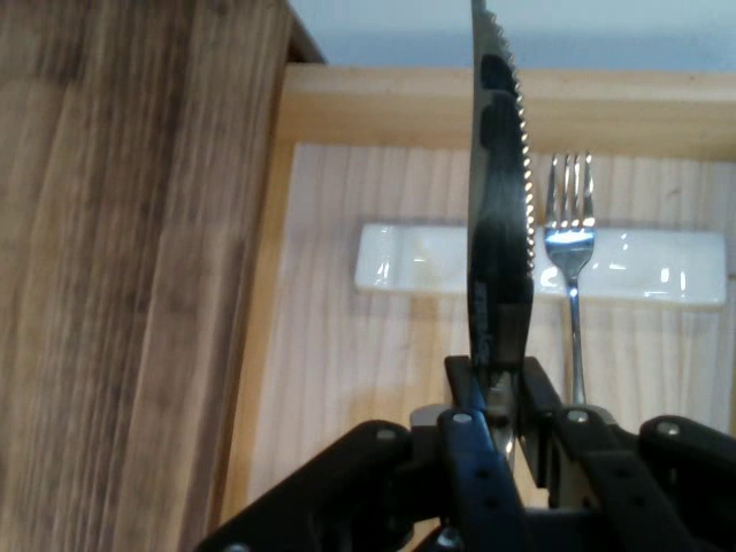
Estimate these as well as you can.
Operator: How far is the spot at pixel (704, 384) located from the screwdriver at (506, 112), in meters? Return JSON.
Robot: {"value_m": null}
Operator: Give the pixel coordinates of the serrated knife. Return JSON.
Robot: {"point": [500, 220]}
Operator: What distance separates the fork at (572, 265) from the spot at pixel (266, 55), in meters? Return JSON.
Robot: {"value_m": 0.207}
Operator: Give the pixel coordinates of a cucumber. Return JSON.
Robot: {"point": null}
